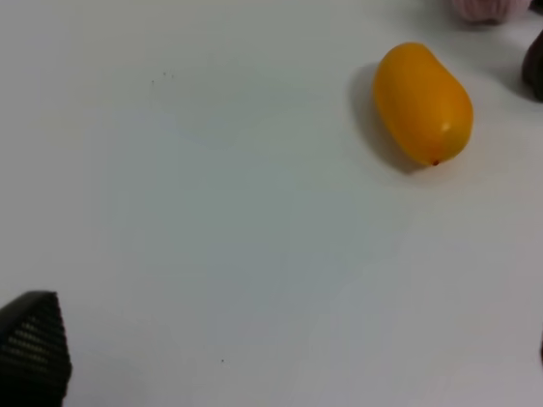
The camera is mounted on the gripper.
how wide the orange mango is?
roughly 2.5 inches
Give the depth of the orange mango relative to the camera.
roughly 17.2 inches
